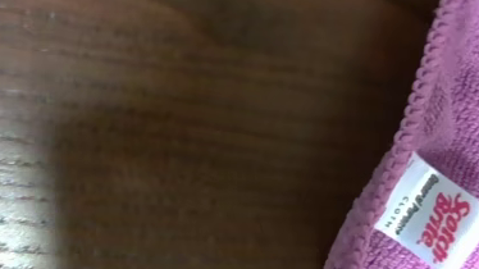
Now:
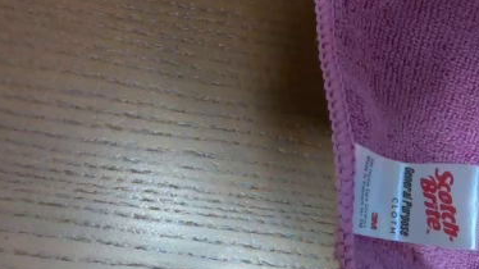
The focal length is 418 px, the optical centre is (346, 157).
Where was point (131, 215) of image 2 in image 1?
out of view
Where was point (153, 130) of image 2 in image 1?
out of view
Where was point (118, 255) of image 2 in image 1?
out of view
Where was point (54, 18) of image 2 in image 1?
out of view
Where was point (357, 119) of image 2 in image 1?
moved
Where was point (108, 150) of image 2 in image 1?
out of view
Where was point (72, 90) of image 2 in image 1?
out of view
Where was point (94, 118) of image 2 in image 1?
out of view
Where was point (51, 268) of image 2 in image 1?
out of view
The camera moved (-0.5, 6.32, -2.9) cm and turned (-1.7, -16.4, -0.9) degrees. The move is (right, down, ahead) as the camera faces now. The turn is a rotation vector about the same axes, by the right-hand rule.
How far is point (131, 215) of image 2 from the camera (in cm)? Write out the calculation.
Same point in image 1: out of view, so can't triangulate
Depth by eye ≈ 13.3 cm
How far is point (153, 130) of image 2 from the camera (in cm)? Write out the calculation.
Same point in image 1: out of view, so can't triangulate
Depth by eye ≈ 12.8 cm
